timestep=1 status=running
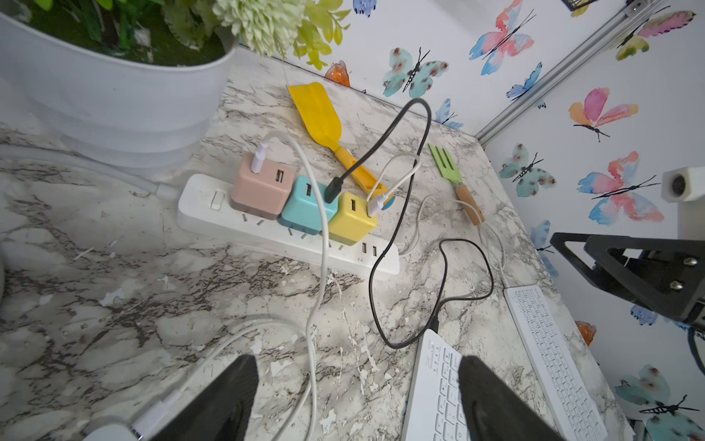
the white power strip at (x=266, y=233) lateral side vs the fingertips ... left
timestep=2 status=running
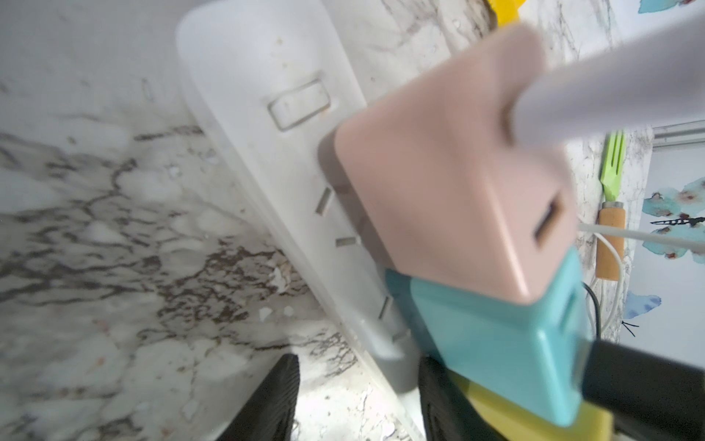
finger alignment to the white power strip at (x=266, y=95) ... 3 cm left, 9 cm up
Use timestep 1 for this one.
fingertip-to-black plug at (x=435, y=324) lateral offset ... 10 cm right
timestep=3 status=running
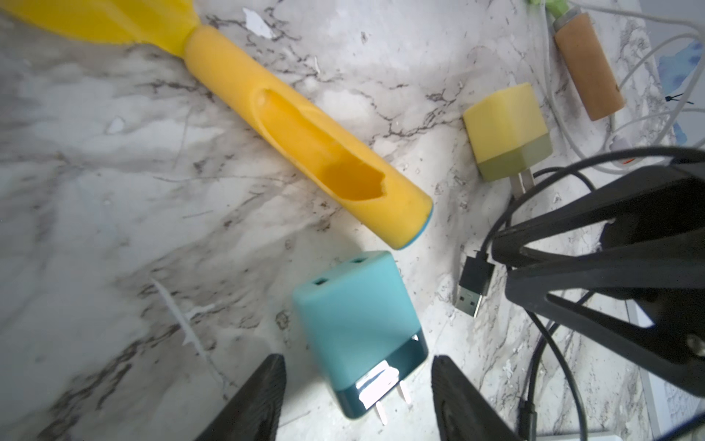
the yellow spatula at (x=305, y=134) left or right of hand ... left
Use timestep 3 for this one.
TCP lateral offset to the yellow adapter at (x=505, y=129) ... 8 cm right
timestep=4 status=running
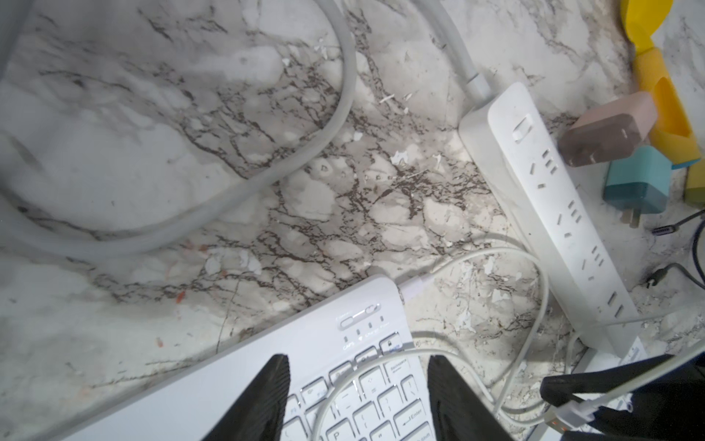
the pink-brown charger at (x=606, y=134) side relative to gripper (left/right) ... right
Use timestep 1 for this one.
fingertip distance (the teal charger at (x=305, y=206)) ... 14 cm
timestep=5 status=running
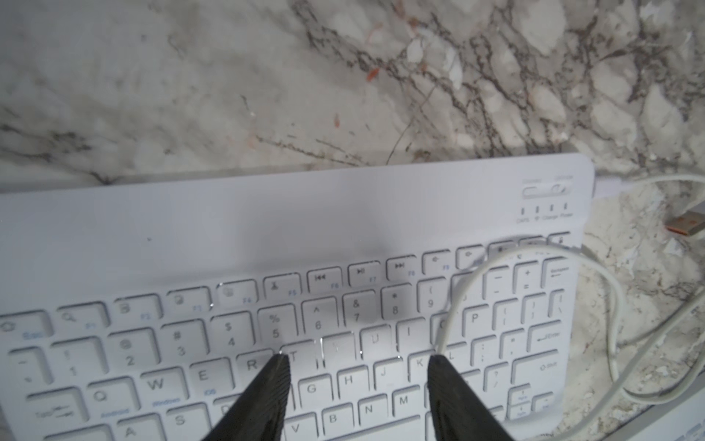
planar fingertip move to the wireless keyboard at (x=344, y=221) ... 0 cm left, 4 cm up
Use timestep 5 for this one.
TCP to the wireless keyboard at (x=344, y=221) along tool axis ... 3 cm
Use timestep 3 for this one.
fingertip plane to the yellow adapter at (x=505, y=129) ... 8 cm
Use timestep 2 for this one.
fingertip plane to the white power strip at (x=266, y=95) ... 2 cm
